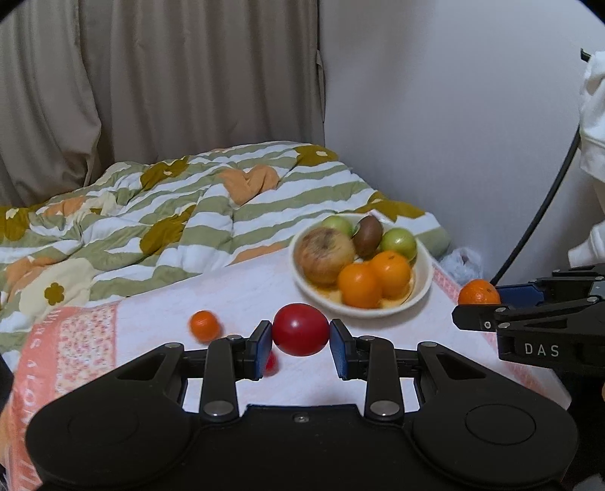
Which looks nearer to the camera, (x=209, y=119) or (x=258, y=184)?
(x=258, y=184)

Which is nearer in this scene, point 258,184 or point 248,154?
point 258,184

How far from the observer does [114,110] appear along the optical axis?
36.94 inches

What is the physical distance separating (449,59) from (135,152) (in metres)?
1.38

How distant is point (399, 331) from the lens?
32.8 cm

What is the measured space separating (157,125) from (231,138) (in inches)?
15.96

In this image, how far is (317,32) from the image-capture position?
1.04 meters

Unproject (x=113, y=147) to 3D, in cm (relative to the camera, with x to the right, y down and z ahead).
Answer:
(-91.0, -56.2, 105.4)

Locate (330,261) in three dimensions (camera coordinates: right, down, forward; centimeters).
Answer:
(3.3, -0.3, 33.7)

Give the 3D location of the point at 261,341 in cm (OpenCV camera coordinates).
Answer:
(-1.8, 3.4, 12.0)

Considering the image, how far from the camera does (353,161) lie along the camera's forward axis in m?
1.25

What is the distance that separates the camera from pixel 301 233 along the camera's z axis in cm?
41.1

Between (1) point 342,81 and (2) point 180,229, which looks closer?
(2) point 180,229

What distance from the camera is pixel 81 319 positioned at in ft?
1.05

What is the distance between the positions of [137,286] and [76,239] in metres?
0.40

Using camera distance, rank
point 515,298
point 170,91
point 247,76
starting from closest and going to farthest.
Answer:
point 515,298 → point 170,91 → point 247,76

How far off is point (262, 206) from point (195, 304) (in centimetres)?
57.0

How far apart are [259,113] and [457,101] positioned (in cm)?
101.5

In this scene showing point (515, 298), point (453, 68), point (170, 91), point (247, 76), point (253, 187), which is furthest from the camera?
point (247, 76)

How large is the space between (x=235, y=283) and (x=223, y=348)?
0.961 ft

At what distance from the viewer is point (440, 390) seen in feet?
0.22

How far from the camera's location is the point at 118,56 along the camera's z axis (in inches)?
30.41

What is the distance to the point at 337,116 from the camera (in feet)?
4.02
